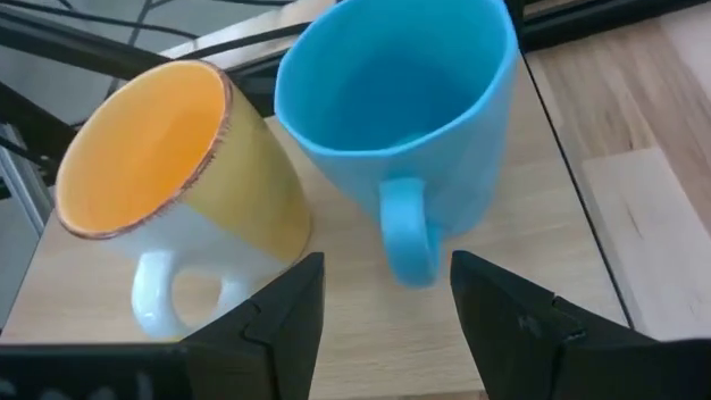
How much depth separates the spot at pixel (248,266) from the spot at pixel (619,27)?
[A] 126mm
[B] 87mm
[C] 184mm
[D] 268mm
[B] 87mm
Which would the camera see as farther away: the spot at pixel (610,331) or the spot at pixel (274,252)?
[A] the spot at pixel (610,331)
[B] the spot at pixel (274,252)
[B] the spot at pixel (274,252)
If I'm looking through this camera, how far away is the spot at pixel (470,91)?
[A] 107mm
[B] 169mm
[B] 169mm
